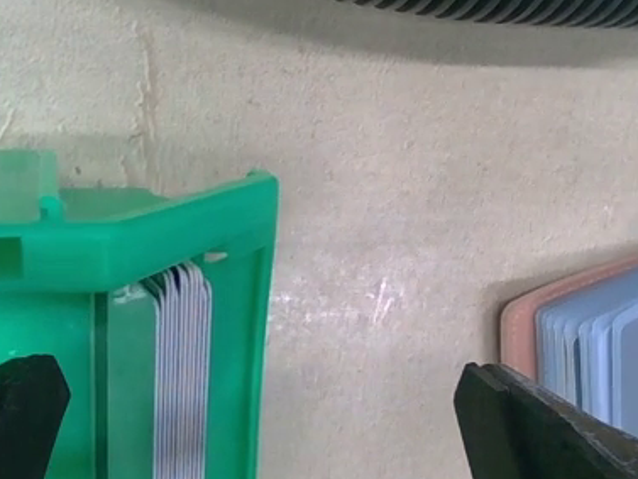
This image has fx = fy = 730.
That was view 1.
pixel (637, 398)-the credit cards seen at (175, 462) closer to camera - The credit cards seen at (175, 462)
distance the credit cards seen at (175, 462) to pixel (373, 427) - 9.1 cm
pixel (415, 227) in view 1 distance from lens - 21.3 cm
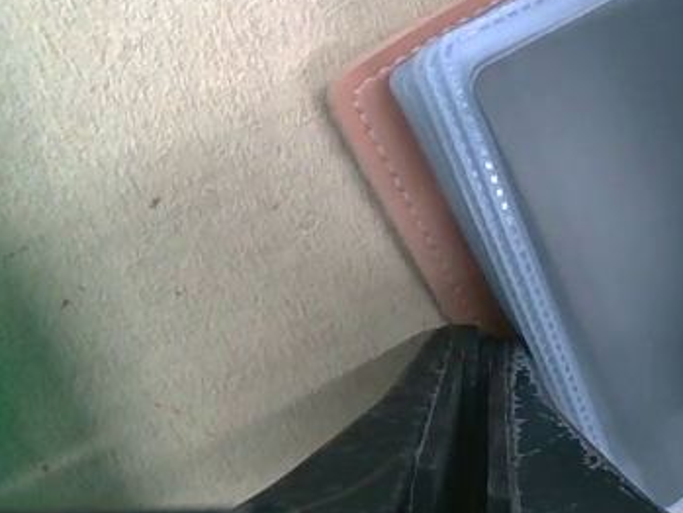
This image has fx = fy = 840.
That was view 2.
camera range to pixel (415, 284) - 14.7 cm
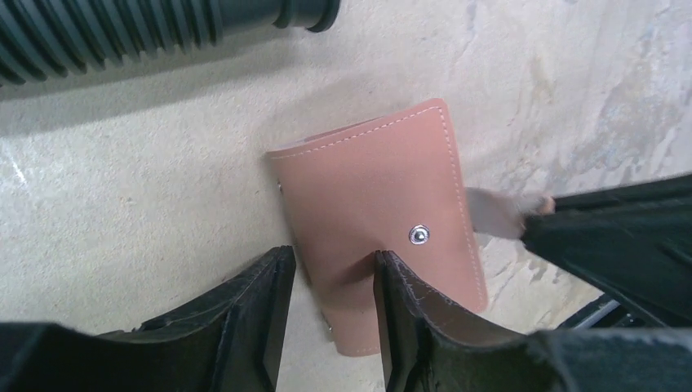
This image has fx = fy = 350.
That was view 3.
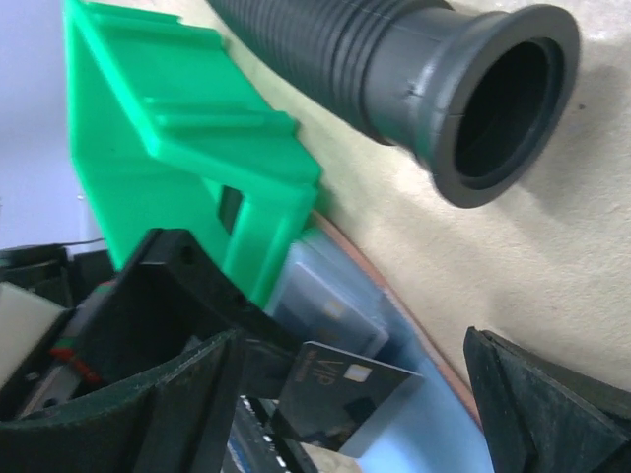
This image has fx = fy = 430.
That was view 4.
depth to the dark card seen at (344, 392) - 19.3 cm
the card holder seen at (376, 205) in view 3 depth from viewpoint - 14.4 cm
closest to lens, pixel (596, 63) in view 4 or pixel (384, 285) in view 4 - Pixel (596, 63) in view 4
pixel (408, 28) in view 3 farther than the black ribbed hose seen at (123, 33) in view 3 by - 8.4 cm
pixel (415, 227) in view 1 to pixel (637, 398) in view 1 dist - 9.0 cm
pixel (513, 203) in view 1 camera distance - 22.2 cm
